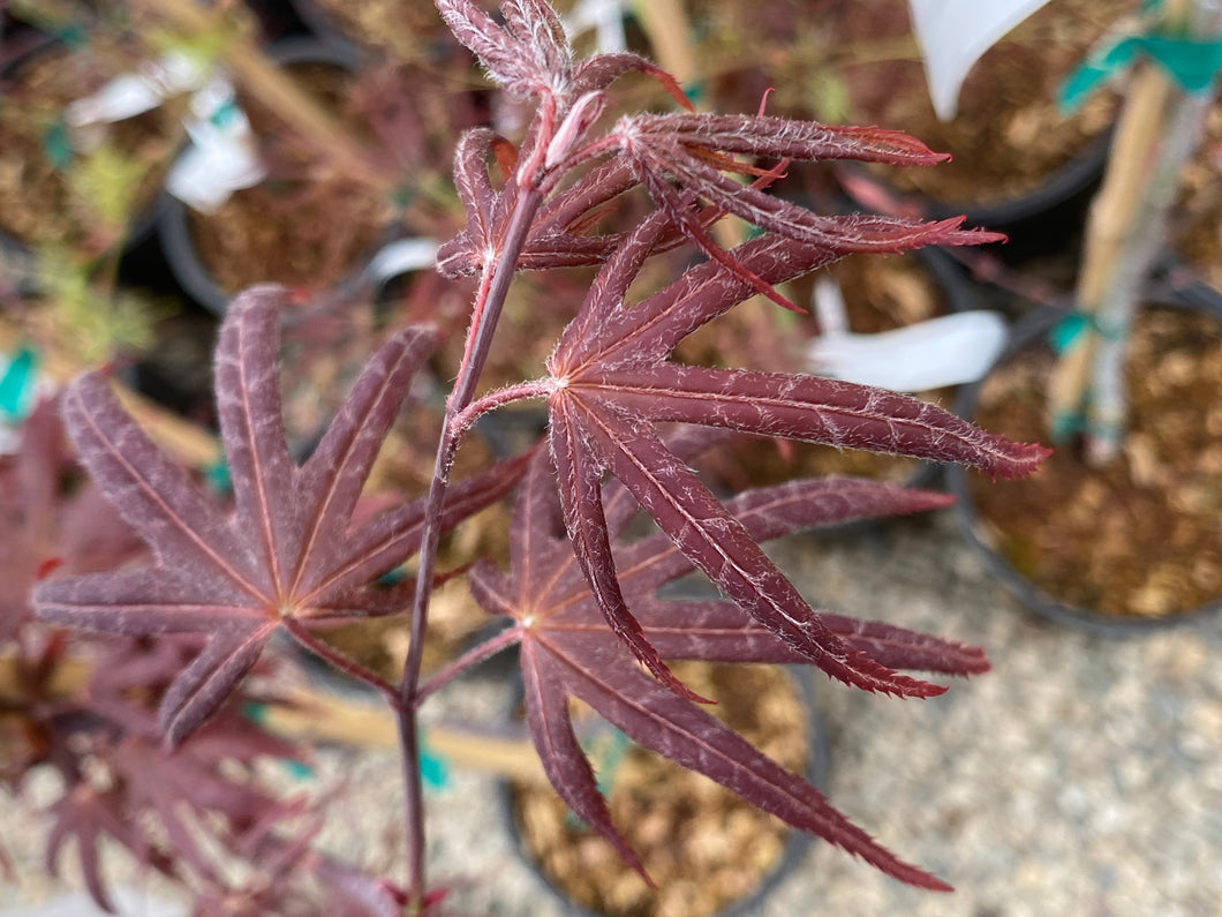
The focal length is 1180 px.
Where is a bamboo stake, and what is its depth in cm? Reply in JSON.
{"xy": [1107, 235], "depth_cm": 32.3}
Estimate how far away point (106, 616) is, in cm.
20.6
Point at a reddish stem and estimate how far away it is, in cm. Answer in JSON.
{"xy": [435, 505], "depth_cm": 18.6}
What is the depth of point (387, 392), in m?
0.205
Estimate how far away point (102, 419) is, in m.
0.210
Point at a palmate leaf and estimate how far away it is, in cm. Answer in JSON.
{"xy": [684, 636], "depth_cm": 20.0}
